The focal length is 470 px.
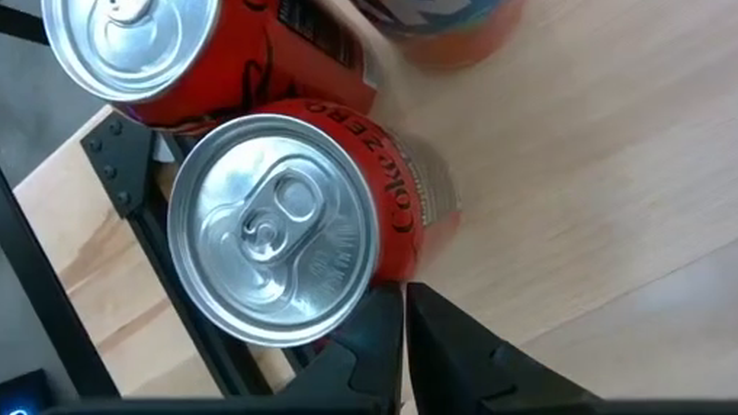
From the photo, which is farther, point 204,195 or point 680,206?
point 680,206

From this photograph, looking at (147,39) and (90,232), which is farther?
(90,232)

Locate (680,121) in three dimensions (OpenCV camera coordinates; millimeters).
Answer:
(124, -34, 189)

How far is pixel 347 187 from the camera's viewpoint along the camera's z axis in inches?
3.96

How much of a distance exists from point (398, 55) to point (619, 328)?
176 millimetres

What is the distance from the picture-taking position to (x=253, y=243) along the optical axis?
10.7 centimetres

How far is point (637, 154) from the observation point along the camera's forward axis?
0.194 m

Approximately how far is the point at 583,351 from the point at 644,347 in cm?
2.9

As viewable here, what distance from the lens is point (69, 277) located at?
0.343m

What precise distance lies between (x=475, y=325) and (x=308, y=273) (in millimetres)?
41

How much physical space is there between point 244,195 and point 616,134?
16.0 centimetres

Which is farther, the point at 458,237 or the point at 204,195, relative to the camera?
the point at 458,237

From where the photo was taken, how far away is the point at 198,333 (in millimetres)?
287

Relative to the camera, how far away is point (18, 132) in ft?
4.650

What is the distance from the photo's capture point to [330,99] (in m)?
0.165

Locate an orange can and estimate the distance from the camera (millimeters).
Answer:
(451,6), 130 millimeters

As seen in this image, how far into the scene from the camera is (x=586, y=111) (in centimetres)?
19.8

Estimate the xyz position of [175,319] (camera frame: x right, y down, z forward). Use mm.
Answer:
(-133, 77, 317)
